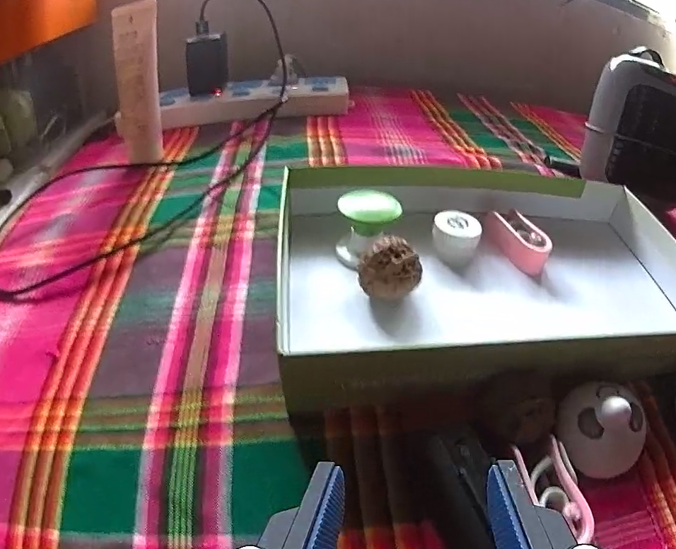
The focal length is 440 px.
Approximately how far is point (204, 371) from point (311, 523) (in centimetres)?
11.3

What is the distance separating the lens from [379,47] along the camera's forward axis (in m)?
0.546

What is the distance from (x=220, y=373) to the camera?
7.14 inches

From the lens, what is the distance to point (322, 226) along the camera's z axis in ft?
0.866

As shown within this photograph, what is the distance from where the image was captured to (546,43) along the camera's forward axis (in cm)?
54.1

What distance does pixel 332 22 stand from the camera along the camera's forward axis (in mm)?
523

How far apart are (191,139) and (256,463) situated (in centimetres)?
34.3

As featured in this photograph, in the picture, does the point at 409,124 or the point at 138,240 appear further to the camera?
the point at 409,124

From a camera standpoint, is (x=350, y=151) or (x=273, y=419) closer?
(x=273, y=419)

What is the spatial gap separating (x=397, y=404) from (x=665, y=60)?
2.586 feet

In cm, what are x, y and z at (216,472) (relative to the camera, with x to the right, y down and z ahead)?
(-4.8, 7.1, 14.6)

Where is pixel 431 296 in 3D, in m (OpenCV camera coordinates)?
(0.047, 0.011, 0.218)

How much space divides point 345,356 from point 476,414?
55 millimetres

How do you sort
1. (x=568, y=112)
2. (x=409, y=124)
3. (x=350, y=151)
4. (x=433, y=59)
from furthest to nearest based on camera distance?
(x=568, y=112)
(x=433, y=59)
(x=409, y=124)
(x=350, y=151)

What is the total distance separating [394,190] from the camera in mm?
267

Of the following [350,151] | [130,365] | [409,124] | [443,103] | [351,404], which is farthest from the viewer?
[443,103]

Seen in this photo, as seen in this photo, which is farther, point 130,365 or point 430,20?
point 430,20

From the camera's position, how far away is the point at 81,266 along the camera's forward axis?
23.6cm

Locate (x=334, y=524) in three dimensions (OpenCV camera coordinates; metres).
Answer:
(-0.003, 0.061, 0.095)

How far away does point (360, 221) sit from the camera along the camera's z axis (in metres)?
0.215

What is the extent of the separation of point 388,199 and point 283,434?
134 millimetres

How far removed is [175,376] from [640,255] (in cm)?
29.7

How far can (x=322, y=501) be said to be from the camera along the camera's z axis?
9.2 cm
